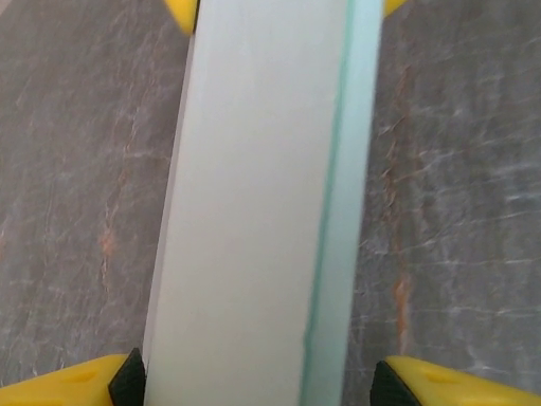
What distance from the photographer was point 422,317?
16.1cm

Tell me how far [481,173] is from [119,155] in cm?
21.4

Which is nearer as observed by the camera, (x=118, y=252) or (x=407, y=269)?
(x=407, y=269)

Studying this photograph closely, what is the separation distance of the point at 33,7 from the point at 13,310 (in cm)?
35.4

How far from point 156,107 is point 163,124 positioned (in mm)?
19

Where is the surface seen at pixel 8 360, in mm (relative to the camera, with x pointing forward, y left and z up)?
(232, 153, -92)

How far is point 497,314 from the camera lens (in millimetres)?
152

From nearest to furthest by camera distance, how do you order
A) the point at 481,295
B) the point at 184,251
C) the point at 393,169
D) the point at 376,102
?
the point at 184,251
the point at 481,295
the point at 393,169
the point at 376,102

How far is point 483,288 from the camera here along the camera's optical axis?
6.20 inches

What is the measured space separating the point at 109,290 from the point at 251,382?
0.569 ft

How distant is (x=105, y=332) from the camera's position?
0.215m

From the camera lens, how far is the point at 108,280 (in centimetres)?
23.0

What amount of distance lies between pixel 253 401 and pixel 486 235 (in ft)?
0.419

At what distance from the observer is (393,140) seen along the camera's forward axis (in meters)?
0.201

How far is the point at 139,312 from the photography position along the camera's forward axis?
21.2 centimetres

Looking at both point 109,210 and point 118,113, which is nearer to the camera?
point 109,210

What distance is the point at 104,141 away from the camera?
0.950 feet

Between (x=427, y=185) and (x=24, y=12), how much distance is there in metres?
0.476

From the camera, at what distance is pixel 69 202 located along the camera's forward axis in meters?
0.274

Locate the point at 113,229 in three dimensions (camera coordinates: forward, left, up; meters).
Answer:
(0.247, 0.094, -0.016)

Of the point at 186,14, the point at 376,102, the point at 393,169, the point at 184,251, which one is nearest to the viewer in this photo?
the point at 184,251

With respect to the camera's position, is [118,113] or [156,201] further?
[118,113]

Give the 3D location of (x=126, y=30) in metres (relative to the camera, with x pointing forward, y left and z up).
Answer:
(0.345, 0.120, 0.144)
